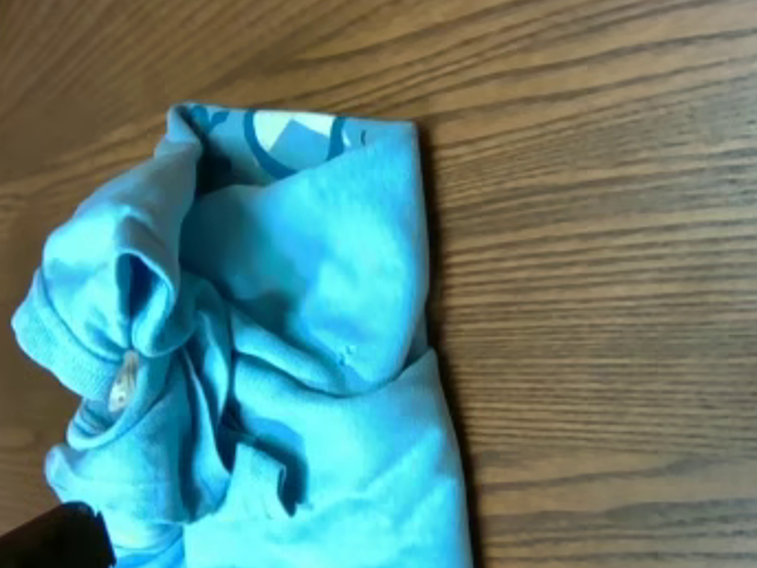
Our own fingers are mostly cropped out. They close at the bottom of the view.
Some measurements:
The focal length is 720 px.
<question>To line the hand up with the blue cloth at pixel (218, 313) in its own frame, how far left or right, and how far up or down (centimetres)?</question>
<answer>8.7 cm left, 5.5 cm down</answer>
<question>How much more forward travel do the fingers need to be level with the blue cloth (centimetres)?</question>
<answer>17.5 cm</answer>
